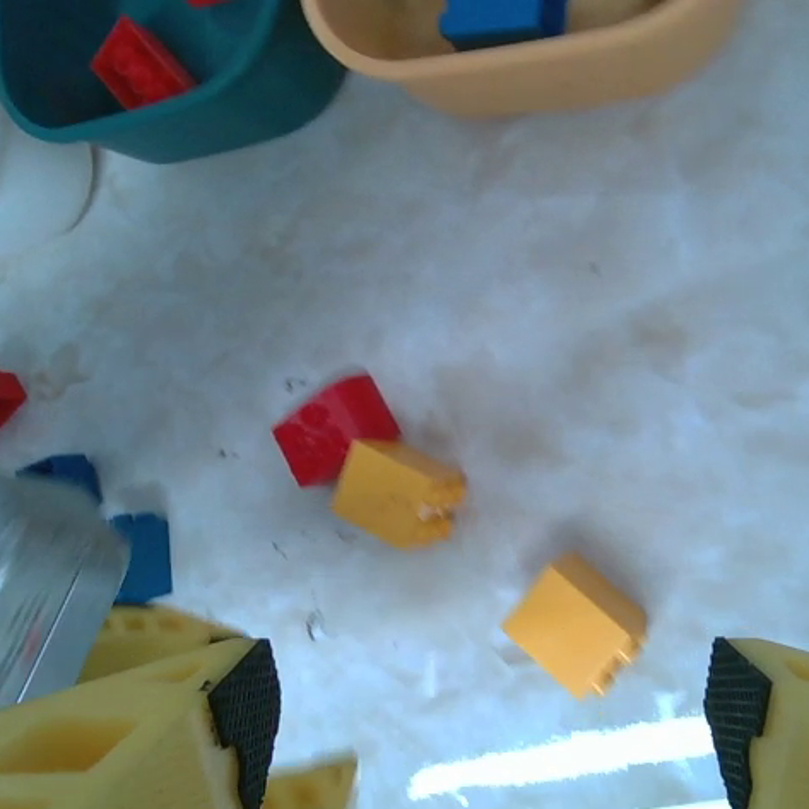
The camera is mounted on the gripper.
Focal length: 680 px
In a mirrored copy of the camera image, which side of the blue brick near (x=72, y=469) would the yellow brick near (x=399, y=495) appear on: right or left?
left
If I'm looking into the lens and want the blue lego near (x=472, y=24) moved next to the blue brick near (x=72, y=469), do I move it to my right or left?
right
